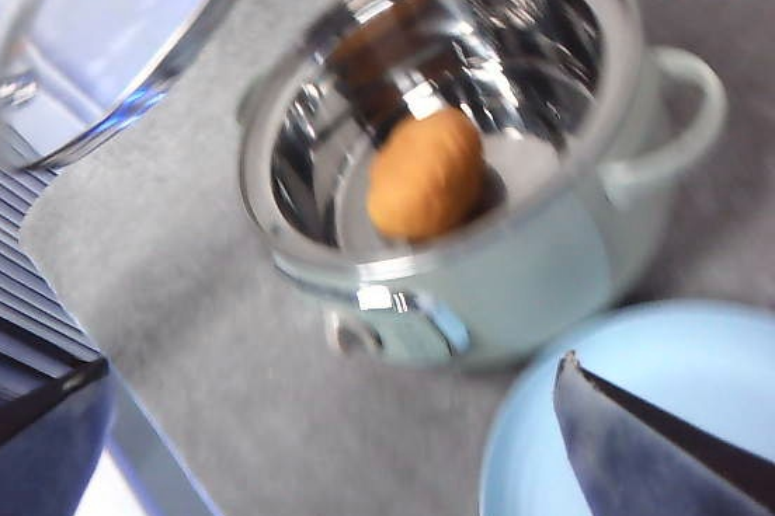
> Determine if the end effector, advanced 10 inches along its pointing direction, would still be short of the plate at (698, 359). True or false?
false
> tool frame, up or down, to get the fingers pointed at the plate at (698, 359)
down
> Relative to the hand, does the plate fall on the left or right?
right
